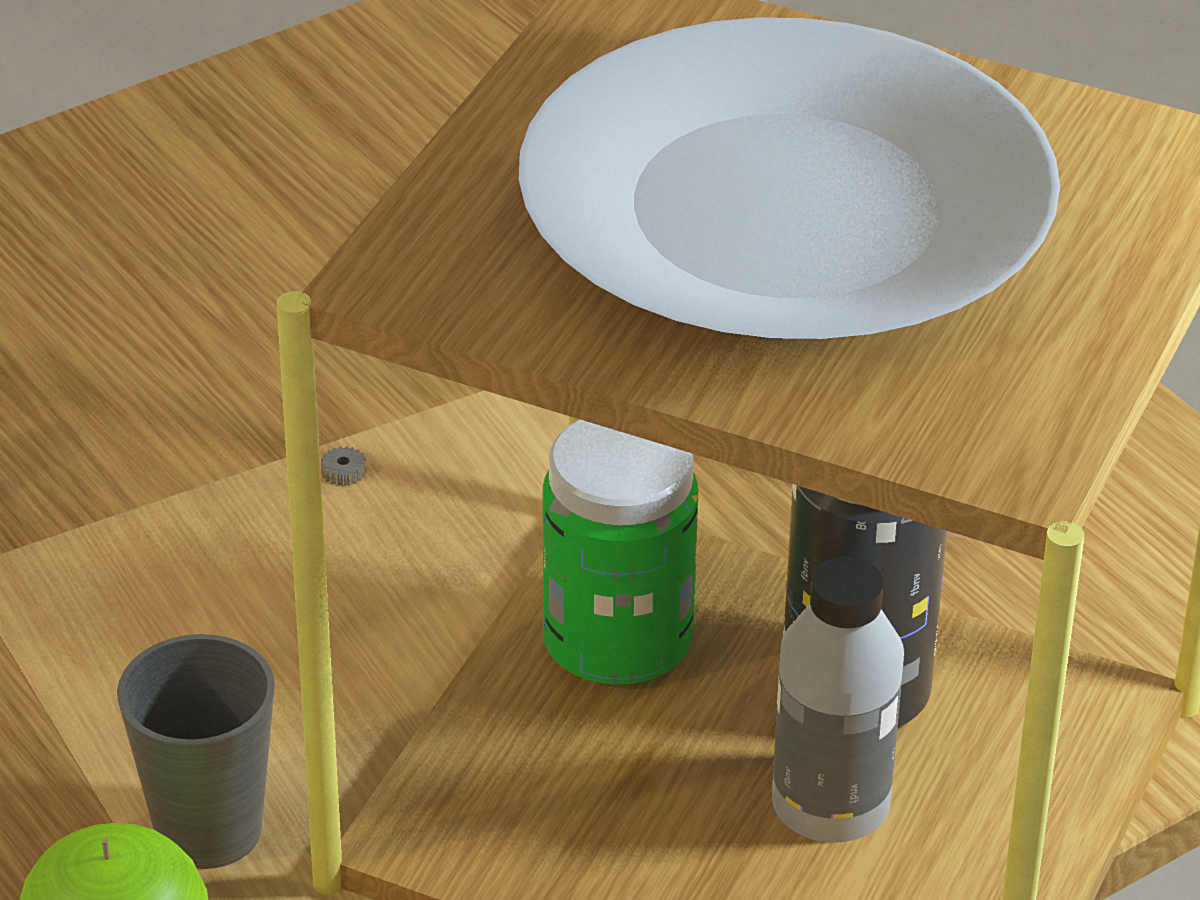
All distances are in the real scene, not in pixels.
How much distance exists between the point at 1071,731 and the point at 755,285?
35.6cm

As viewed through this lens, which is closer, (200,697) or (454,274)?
(454,274)

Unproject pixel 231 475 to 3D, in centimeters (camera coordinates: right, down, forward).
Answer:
(-18.1, 1.3, 175.4)

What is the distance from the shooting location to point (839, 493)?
4.201ft

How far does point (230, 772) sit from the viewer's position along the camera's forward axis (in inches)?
59.56

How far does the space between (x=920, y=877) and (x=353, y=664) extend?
29.1 centimetres

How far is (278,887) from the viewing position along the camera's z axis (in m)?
1.55

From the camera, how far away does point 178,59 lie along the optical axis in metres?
3.64

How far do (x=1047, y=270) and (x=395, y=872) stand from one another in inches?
15.77

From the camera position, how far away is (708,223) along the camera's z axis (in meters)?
1.37

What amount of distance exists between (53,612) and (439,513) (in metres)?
0.19

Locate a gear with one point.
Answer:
(343, 466)

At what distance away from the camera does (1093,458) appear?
1277 mm

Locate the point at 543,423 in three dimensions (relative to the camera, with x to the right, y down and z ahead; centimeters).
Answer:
(-2.8, -1.3, 178.6)

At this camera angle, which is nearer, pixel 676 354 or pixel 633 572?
pixel 676 354

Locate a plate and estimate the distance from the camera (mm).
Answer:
(789, 178), 1396 mm

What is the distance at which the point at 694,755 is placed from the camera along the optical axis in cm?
159.1

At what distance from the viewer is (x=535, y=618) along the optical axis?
1657 mm

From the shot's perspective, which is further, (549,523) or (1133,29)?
(1133,29)
